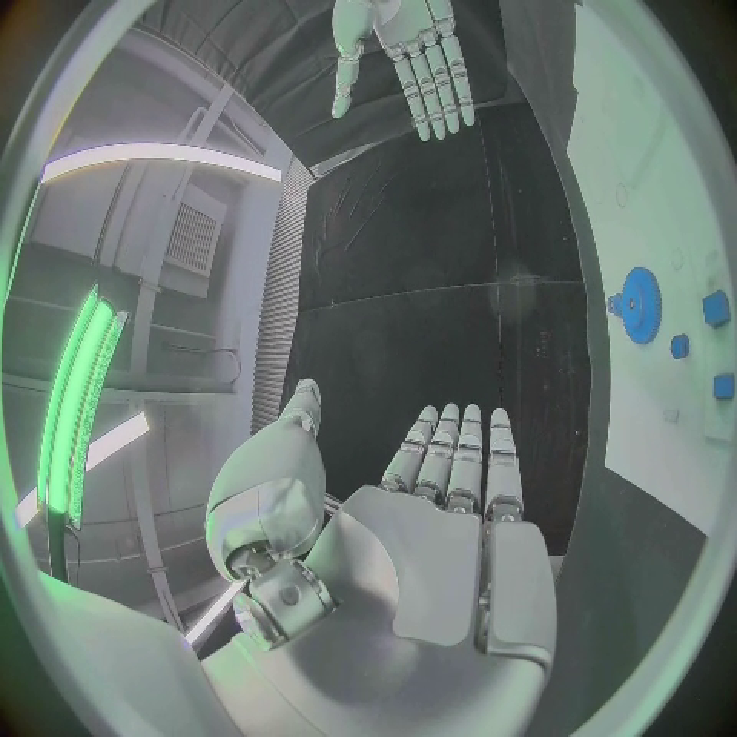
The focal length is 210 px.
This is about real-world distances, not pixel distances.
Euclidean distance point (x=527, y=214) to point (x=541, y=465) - 82 centimeters.
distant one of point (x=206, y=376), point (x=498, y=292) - Point (x=206, y=376).
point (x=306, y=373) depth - 108 centimeters.
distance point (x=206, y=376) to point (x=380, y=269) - 166 centimeters.
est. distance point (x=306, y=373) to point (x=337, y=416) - 27 centimeters.
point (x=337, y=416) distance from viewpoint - 97 centimeters.
